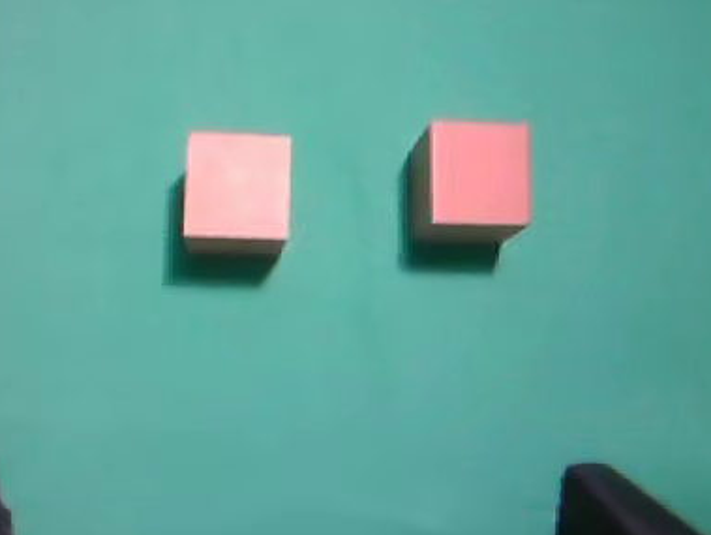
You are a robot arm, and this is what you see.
If I'm looking through this camera, how far away is the table seen at (301, 398) (inches)? The camera is 11.3 in from the table seen at (301, 398).
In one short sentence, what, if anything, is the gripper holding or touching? The gripper does not appear to be holding or touching any object.
Find the distance between the table seen at (301, 398) and pixel (670, 320). Give it in inches. Estimated: 4.8 in.
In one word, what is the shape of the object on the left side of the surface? Cube
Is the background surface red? No, it is green.
